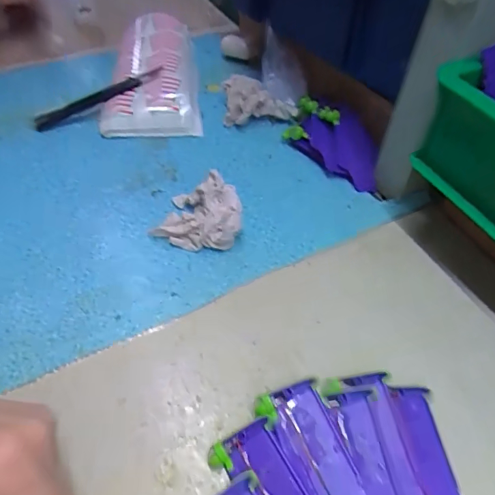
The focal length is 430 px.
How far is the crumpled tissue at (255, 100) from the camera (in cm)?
48.3
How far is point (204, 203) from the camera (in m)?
0.347
